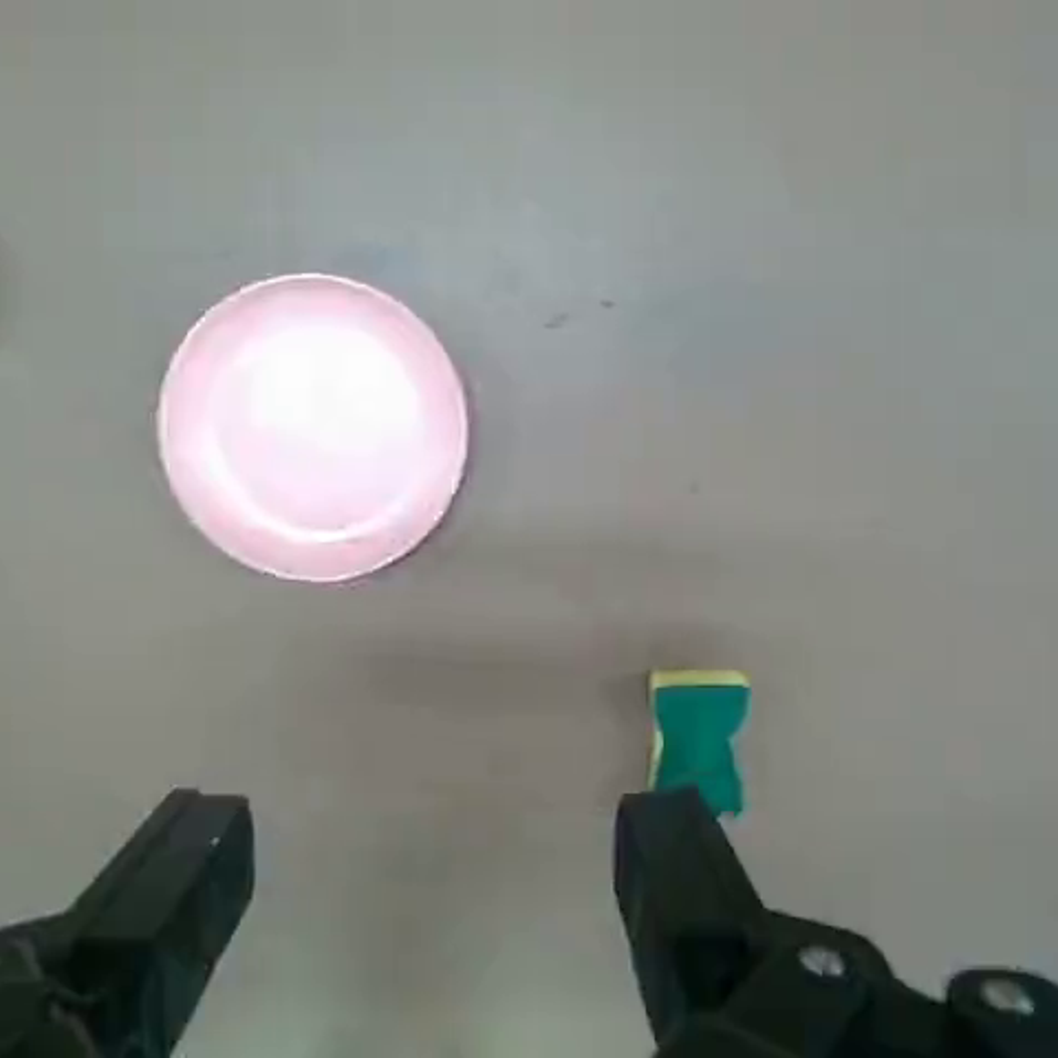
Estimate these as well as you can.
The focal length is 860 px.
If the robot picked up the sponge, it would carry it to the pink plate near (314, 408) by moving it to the left in the frame.
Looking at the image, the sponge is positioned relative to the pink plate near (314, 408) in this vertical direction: down.
